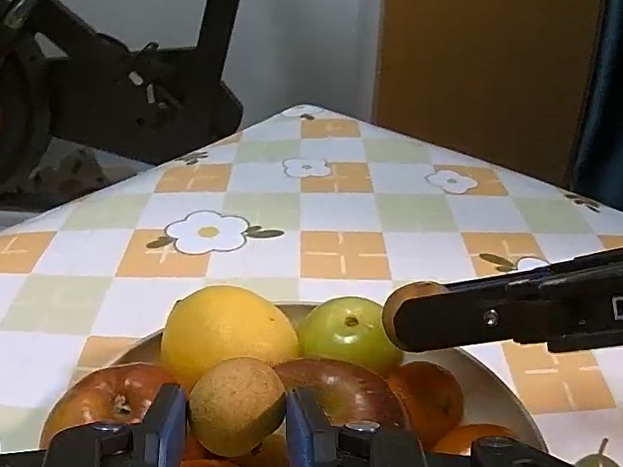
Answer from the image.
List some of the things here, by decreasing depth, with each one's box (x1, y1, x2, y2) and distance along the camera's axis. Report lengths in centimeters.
white flower: [283, 158, 331, 179]; 47.0 cm
white flower: [425, 170, 478, 195]; 44.6 cm
white flower: [165, 210, 250, 255]; 39.4 cm
green apple: [297, 297, 404, 376]; 24.2 cm
yellow fruit: [161, 286, 299, 390]; 23.2 cm
round metal bowl: [114, 303, 547, 451]; 22.9 cm
yellow fruit: [189, 358, 285, 458]; 14.7 cm

